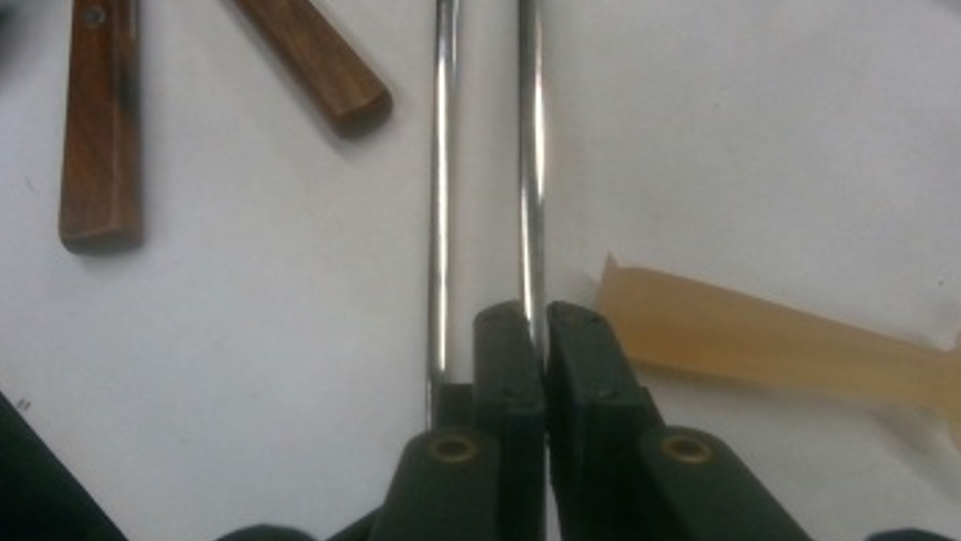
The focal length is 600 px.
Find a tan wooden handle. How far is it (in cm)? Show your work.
Position in the image: (321, 62)
Edges: (285, 62), (329, 28)
Span in the image = √((329 - 285)² + (62 - 28)²) = 56 px
Real span ≈ 1.3 cm
Distance from the camera = focal length × real span / span in the image = 600 × 1.3 / 56 = 13.9 cm
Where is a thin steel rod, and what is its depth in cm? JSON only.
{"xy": [440, 34], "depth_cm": 15.4}
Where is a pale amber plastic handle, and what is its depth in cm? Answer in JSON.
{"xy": [697, 329], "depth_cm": 11.6}
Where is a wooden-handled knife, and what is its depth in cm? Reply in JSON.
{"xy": [103, 150], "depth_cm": 14.0}
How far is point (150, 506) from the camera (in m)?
0.129
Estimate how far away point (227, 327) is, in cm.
13.8
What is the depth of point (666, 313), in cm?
11.7
